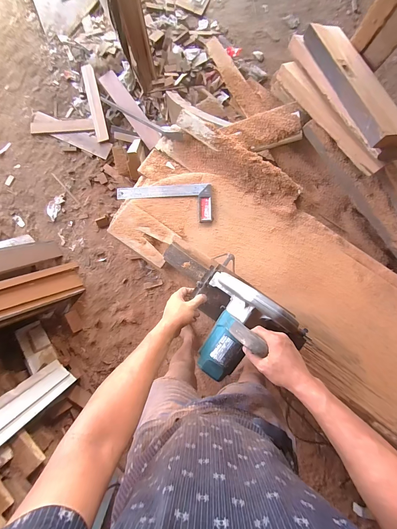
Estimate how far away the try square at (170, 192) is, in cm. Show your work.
Edge pixels: (117, 199), (211, 199)
True span ≈ 30.0 cm
Span in pixels = 211 − 117 = 94 px
Focal length ≈ 240 px
Distance from the camera = focal length × true span / span in pixels = 240 × 30.0 / 94 = 76.6 cm
